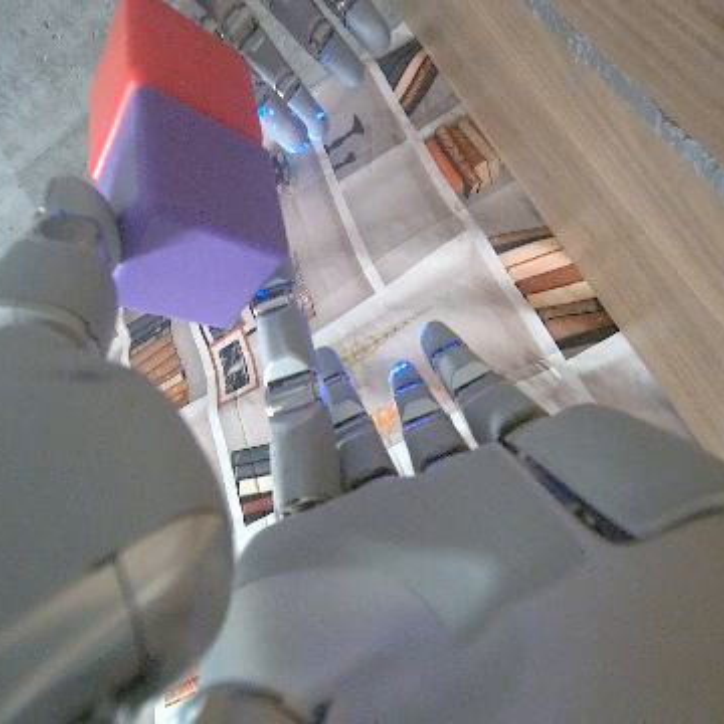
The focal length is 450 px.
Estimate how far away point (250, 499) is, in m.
0.603
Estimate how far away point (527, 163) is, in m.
0.531
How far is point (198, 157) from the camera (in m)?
0.125
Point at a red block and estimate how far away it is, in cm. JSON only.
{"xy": [163, 53], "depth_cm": 13.4}
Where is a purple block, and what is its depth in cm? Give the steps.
Position in the image: (186, 179)
Edge pixels: (98, 181), (287, 256)
Size in pixels = sqrt((287 - 98)^2 + (256 - 181)^2) = 203 px
Physical size: about 5.5 cm
Depth = focal length * physical size / size in pixels = 450 * 5.5 / 203 = 12.2 cm
